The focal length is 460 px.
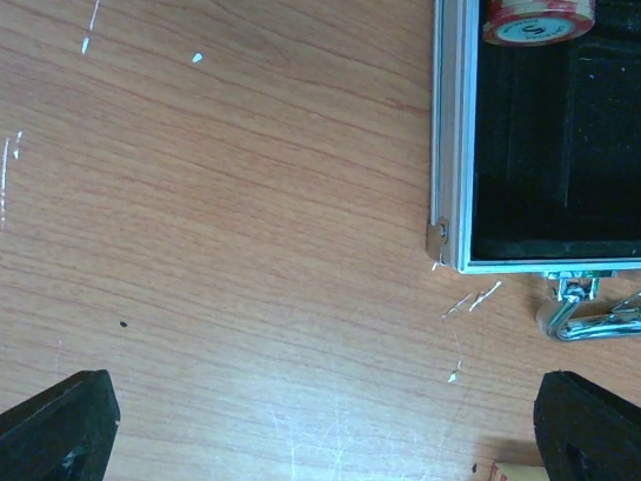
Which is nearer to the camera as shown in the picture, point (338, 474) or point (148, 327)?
point (148, 327)

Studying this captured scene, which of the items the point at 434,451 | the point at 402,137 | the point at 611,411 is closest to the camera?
the point at 611,411

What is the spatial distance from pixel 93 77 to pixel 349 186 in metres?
0.107

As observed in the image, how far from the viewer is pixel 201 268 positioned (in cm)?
18.7

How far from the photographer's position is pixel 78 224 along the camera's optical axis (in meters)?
0.177

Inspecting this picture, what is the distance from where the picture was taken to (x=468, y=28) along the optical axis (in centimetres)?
16.7

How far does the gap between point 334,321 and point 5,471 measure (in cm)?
14.5

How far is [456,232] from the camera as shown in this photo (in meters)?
0.177

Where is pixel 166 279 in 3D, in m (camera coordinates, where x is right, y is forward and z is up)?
(-0.062, 0.185, -0.016)

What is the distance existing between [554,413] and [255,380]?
0.133m

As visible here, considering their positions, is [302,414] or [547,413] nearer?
[547,413]

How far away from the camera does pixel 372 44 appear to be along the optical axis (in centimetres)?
18.7

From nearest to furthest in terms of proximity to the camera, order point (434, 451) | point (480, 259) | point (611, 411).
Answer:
point (611, 411), point (480, 259), point (434, 451)

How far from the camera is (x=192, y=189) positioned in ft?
0.598

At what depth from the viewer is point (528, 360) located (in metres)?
0.219

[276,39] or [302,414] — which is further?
[302,414]

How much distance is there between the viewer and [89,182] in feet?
0.575

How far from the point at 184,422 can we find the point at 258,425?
0.031 metres

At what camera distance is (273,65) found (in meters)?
0.181

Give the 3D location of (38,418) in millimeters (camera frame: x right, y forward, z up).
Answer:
(-44, 71, -27)

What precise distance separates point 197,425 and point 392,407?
0.086 meters

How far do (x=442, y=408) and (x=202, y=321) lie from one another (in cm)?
11.7

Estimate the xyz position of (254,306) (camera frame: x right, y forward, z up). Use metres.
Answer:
(-0.027, 0.193, -0.027)
